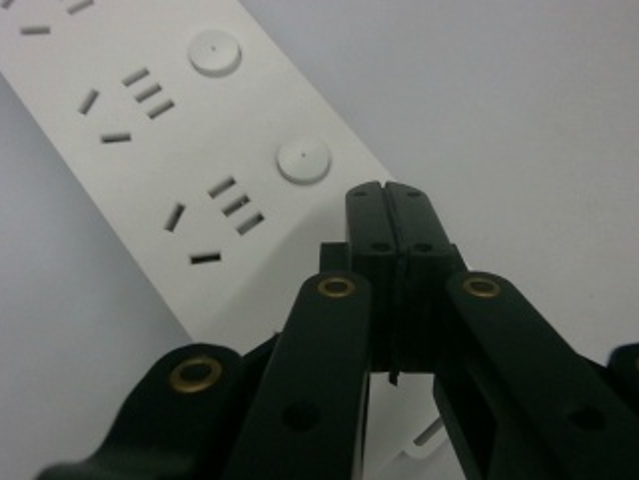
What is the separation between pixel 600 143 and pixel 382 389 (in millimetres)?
133

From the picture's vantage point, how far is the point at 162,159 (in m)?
0.118

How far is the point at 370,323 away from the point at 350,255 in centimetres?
1.8

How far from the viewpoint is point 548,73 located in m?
0.166

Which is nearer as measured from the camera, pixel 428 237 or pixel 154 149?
pixel 428 237

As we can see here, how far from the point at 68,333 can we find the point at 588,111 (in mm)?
199

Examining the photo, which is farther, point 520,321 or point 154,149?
point 154,149

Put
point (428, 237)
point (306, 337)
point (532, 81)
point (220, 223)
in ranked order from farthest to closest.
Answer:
point (532, 81) > point (220, 223) > point (428, 237) > point (306, 337)

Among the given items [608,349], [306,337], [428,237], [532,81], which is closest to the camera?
[306,337]

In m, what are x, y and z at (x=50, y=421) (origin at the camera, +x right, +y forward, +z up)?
(-0.076, 0.127, -0.051)

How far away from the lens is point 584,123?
0.526 feet

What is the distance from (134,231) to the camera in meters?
0.112

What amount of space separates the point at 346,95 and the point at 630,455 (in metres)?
0.141

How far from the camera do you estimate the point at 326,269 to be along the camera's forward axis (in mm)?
88

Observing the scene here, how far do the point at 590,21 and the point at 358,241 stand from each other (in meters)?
0.169

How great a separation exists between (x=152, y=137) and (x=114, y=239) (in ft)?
0.136

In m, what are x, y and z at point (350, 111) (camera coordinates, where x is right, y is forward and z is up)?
(0.012, 0.158, 0.047)

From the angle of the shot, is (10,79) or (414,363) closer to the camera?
(414,363)

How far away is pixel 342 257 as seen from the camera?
0.296 feet

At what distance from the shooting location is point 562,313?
0.456ft

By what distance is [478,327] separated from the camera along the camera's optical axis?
65 millimetres

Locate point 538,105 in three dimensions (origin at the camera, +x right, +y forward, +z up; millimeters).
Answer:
(85, 162, 53)

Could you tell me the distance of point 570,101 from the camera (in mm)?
163
